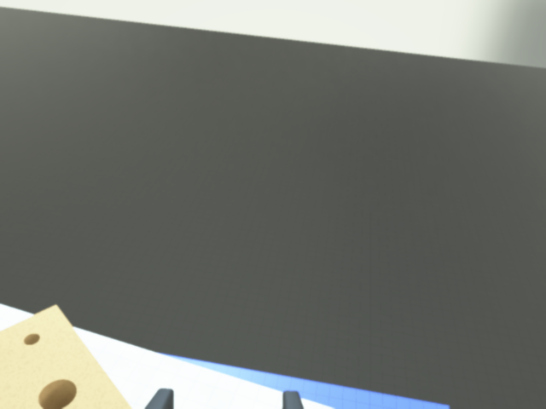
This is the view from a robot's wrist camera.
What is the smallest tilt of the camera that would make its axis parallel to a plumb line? Roughly 56 deg
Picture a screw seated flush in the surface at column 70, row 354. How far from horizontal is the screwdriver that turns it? Roughly 90 deg
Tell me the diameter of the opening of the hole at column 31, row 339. Roughly 12 mm
